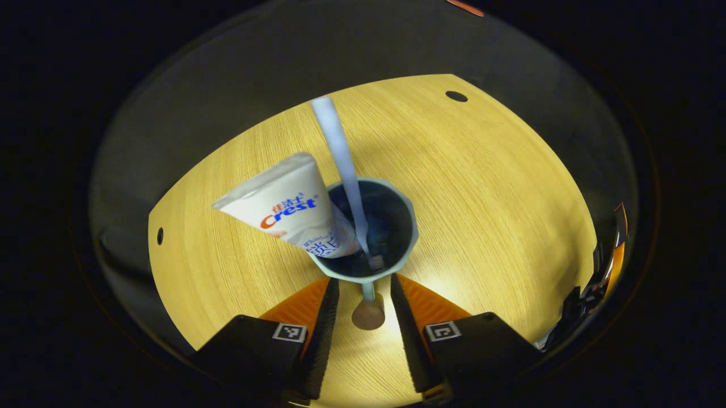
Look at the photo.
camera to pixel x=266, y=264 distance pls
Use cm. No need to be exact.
23 cm.
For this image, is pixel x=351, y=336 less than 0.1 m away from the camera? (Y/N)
N.
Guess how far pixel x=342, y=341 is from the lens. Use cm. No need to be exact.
19 cm.
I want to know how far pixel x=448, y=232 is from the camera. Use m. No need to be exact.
0.22 m.
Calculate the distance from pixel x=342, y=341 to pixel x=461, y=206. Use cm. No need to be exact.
28 cm.
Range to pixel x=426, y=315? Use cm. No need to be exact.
8 cm.
